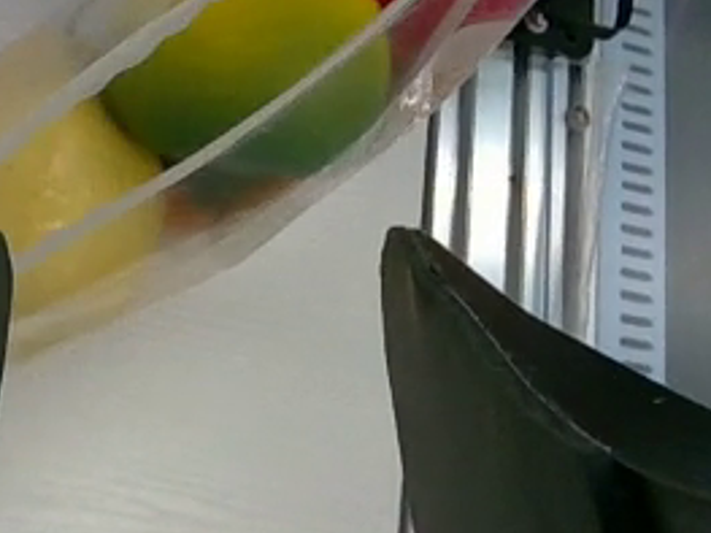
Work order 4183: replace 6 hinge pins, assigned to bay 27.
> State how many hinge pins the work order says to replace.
6 hinge pins
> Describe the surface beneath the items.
A pale, whitish flat surface
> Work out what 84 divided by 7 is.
84 divided by 7 is 12.
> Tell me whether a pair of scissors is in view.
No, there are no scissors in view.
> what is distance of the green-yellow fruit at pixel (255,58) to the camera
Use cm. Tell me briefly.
Close to 25.6 cm.
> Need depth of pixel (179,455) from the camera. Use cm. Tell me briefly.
Roughly 43.6 cm from the viewpoint.
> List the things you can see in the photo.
There is a see-through bag of colourful fruit, a pale surface, silver metal rails, a slotted strip and dark gripper fingers.
